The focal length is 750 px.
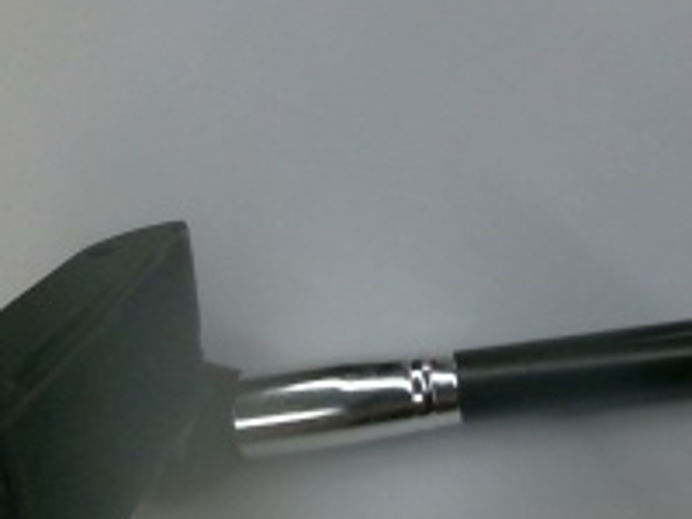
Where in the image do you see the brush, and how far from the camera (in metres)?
[513, 375], 0.169 metres

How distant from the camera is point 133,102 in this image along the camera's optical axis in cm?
25.0

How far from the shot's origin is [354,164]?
0.725 ft

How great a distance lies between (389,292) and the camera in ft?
0.661

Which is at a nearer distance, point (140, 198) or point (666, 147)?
point (666, 147)

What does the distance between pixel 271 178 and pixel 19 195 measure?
77 mm

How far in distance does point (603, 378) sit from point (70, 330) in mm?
126

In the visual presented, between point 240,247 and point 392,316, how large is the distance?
4.9 cm

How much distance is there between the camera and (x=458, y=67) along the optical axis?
0.747 ft

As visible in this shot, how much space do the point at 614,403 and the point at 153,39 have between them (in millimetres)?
187

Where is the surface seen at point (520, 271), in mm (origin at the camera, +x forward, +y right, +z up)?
(195, 46, -3)

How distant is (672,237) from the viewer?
0.619 ft

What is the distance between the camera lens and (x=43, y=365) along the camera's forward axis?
0.224 feet

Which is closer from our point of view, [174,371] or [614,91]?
[174,371]

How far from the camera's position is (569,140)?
20.8 cm

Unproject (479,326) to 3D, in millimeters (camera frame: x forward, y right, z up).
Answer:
(192, 34, -17)

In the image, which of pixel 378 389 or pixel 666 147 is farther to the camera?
pixel 666 147

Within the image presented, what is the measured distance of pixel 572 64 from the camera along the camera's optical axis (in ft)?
0.719
